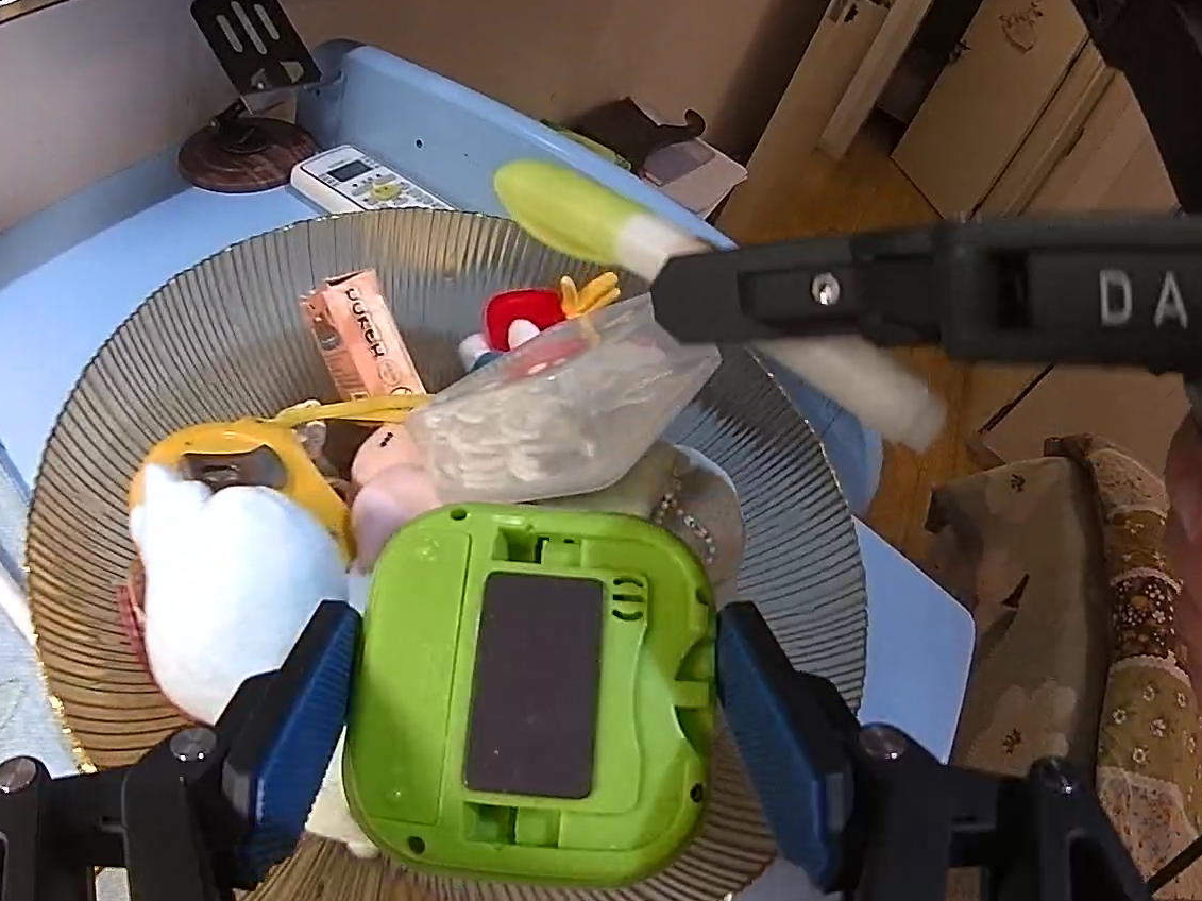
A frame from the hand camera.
Question: On a centred gripper, which side is a bumper pad against the white plush toy least needed, left or right?
Answer: Right.

Question: If a second camera were placed far out along the first camera's view direction, facing back at it, which object would it see as closer, the white plush toy or the yellow round tape measure?
Answer: The yellow round tape measure.

Question: Pulled directly away from the camera, would the yellow round tape measure lead the way ahead of the white plush toy?
Answer: Yes.

